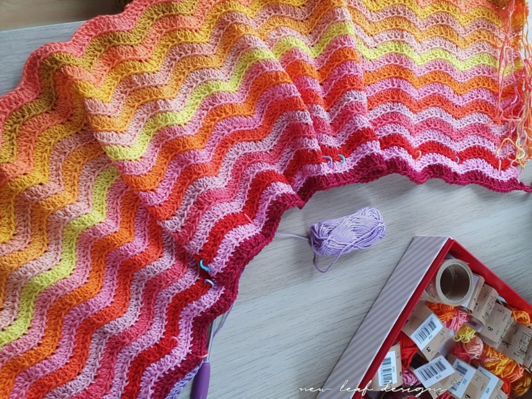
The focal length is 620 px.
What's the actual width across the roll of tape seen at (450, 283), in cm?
4.0
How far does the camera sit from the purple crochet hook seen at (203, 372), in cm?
45.3
